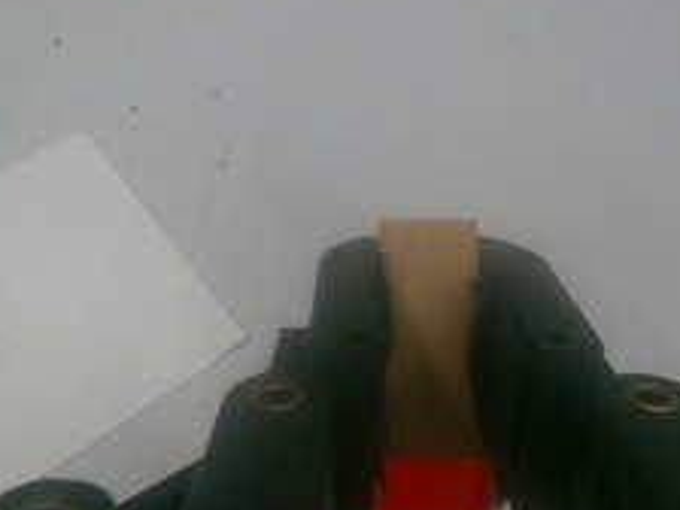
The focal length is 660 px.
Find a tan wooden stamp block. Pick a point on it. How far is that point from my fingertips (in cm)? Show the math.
Where the fingertips would meet: at (424, 314), depth ~ 11.2 cm
Tan wooden stamp block: at (429, 311), depth ~ 10.0 cm
Ahead = object depth - fingertip depth = 10.0 - 11.2 = -1.2 cm
Right of the fingertips ~ 0.0 cm
Down from the fingertips ~ -0.1 cm
Straight-line distance = sqrt(ahead**2 + right**2 + down**2) = sqrt((-1.2)**2 + 0.0**2 + (-0.1)**2) = 1.2 cm
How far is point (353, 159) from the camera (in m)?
0.26
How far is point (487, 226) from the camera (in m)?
0.25
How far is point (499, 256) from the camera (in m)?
0.10
